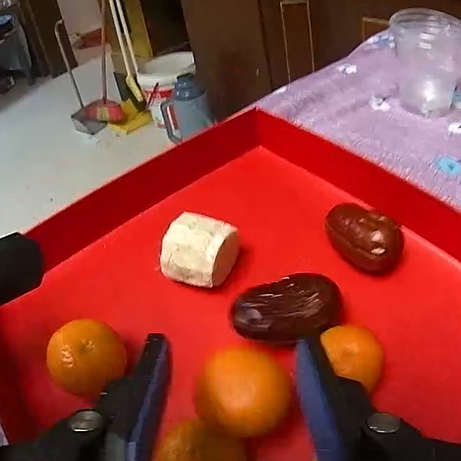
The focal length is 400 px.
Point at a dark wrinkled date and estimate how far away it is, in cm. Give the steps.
Pixel: (287, 308)
Endpoints: (234, 329), (340, 294)
Size in the image = √((340 − 234)² + (329 − 294)²) = 112 px
Real size ≈ 4.9 cm
Depth = focal length × real size ÷ size in the image = 400 × 4.9 ÷ 112 = 17.5 cm
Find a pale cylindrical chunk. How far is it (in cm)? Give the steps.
Pixel: (199, 249)
Endpoints: (162, 240), (236, 262)
Size in the image = √((236 − 162)² + (262 − 240)²) = 77 px
Real size ≈ 4.0 cm
Depth = focal length × real size ÷ size in the image = 400 × 4.0 ÷ 77 = 20.8 cm
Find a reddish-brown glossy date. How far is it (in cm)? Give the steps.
Pixel: (365, 238)
Endpoints: (349, 264), (376, 211)
Size in the image = √((376 − 349)² + (264 − 211)²) = 59 px
Real size ≈ 3.1 cm
Depth = focal length × real size ÷ size in the image = 400 × 3.1 ÷ 59 = 21.0 cm
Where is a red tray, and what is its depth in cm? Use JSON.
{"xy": [445, 313], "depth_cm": 17.9}
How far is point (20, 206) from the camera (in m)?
1.736
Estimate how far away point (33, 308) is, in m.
0.213
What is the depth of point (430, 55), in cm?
28.6
